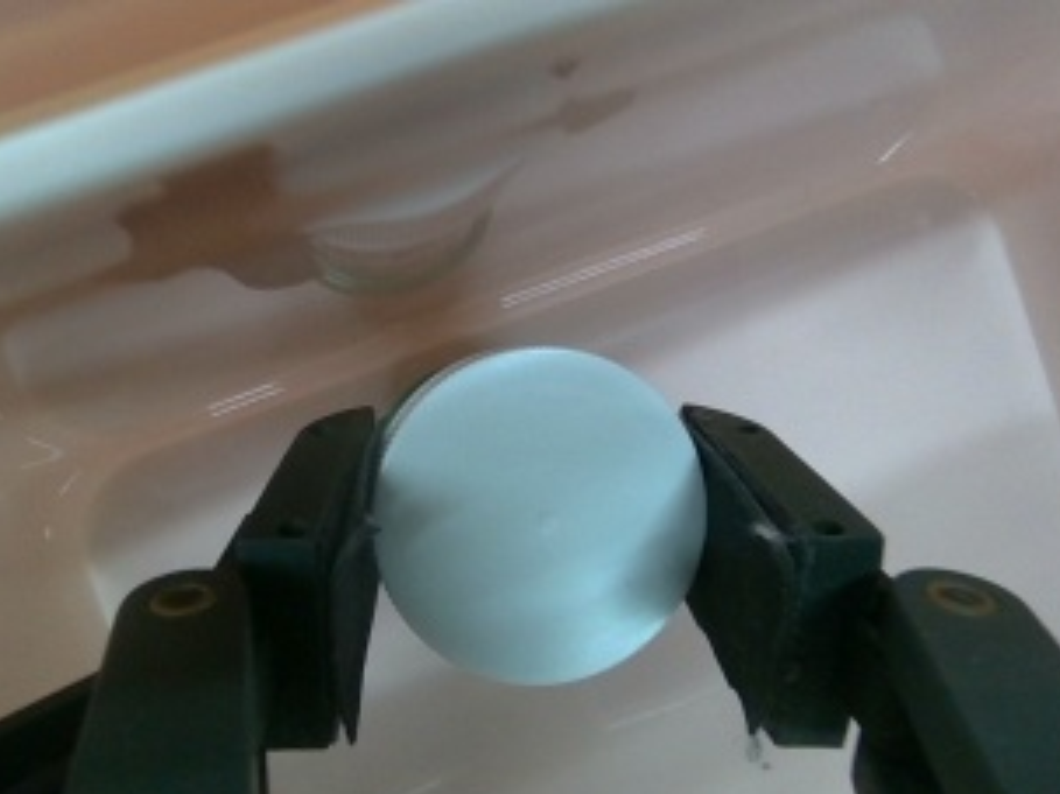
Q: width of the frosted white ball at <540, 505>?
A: It's about 3.9 centimetres across.
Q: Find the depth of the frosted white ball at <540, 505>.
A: It's 8.8 centimetres away.
